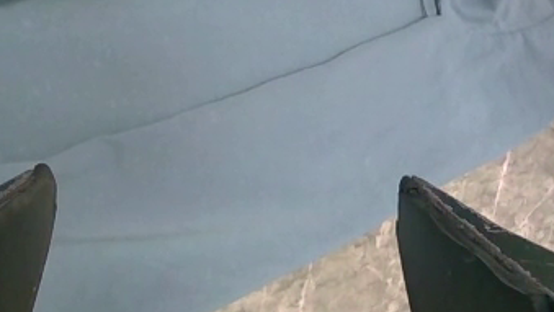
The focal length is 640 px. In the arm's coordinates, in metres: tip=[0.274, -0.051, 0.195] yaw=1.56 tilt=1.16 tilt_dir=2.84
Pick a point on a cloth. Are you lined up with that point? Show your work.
Cloth: at (203, 10)
Where the gripper would land if lowered straight down: (22, 209)
Error right in the picture ≈ 0.091 m
Error up in the picture ≈ 0.116 m
Picture right, in the arm's axes = (cos(yaw), sin(yaw)) = (cos(1.56), sin(1.56)) = (0.011, 1.000)
Picture up, in the arm's axes = (-sin(yaw), cos(yaw)) = (-1.000, 0.011)
Move = error right × picture right + error up × picture up = 0.091 × (0.011, 1.000) + 0.116 × (-1.000, 0.011) = (-0.115, 0.092) m
Target = tip + move = (0.274, -0.051) + (-0.115, 0.092) = (0.159, 0.041) m
Distance to move = √((-0.115)² + 0.092²) = 0.147 m
Lined up (within 0.02 m)? 0.147 ≥ 0.02, so no
